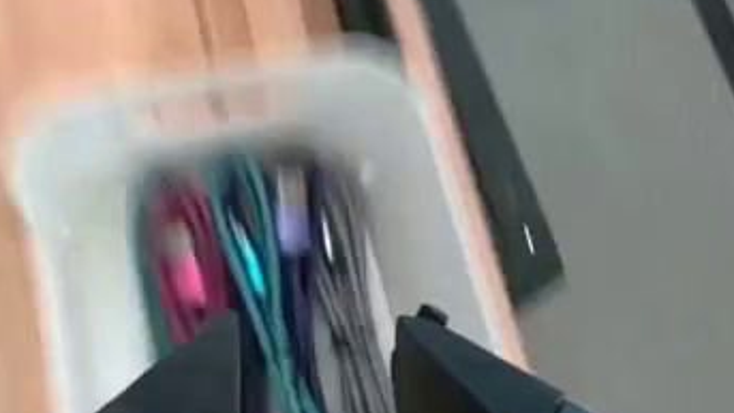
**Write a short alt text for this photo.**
A blurry view past two dark gripper fingers of a white container holding bundled cables in several colours.

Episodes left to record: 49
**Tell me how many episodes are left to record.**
49 episodes

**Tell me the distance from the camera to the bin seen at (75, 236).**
Approximately 264 millimeters

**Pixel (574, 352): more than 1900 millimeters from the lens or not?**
Nope

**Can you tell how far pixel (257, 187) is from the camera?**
Approximately 256 millimeters

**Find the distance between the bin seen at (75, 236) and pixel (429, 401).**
Approximately 214 millimeters

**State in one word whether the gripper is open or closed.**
Open

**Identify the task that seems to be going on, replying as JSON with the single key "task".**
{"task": "picking up or placing bundled cables in a white container"}

